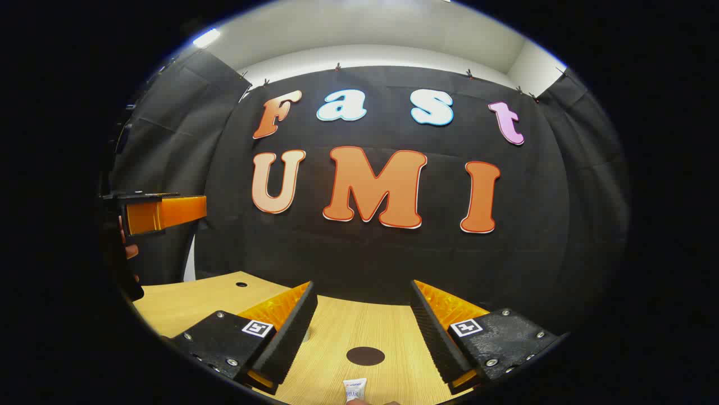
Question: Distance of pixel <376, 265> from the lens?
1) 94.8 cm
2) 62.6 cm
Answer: 2

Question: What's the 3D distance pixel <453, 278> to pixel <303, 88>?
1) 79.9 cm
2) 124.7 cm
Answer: 2

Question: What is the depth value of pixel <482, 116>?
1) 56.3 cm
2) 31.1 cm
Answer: 1

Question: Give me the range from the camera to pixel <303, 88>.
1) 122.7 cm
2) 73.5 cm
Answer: 2

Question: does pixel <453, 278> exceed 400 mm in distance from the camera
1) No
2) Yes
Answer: 2

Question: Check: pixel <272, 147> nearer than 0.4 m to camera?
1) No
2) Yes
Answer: 1

